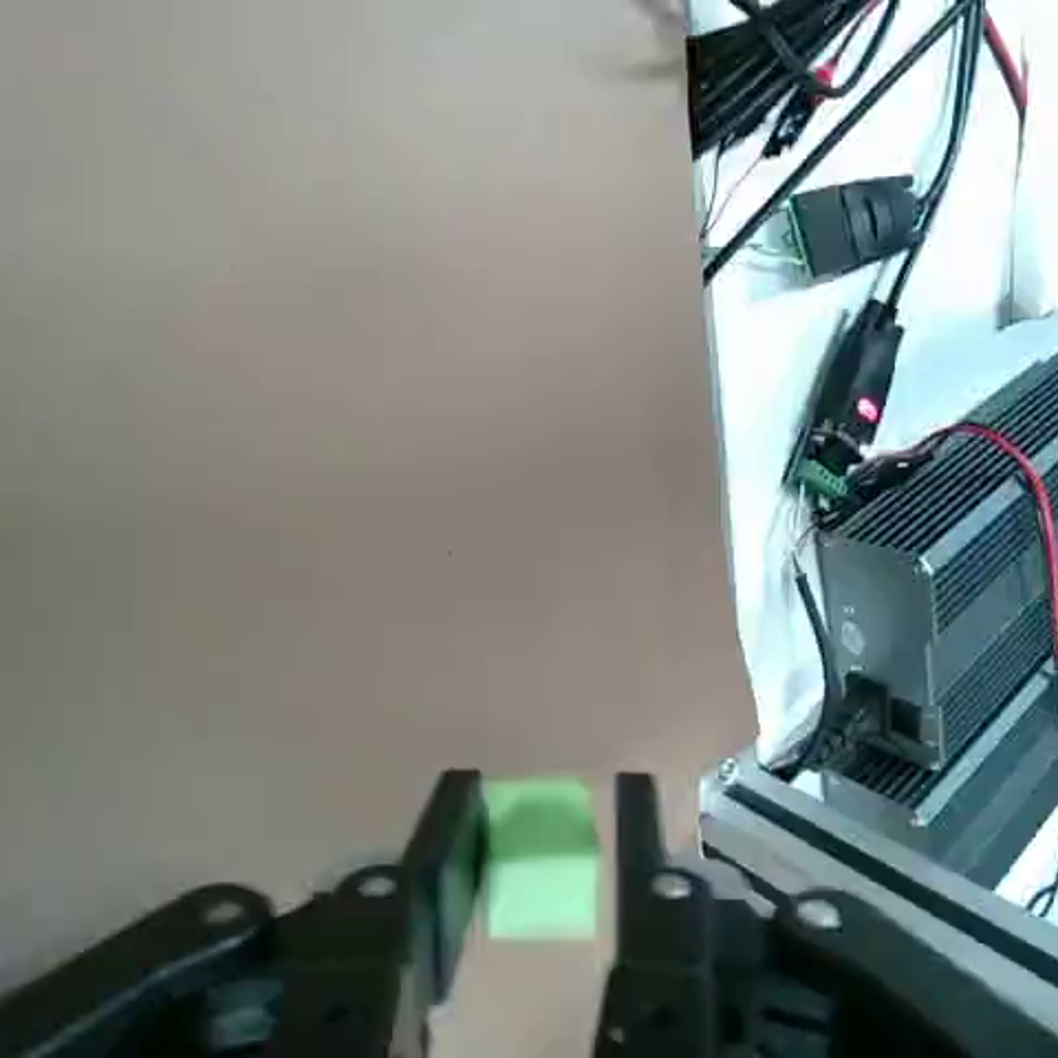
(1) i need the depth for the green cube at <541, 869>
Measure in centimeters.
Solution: Maybe 13.6 centimeters.
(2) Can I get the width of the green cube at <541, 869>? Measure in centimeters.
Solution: 1.9 centimeters
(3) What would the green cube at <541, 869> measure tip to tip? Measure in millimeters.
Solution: I'd put the green cube at <541, 869> at 27 millimeters.
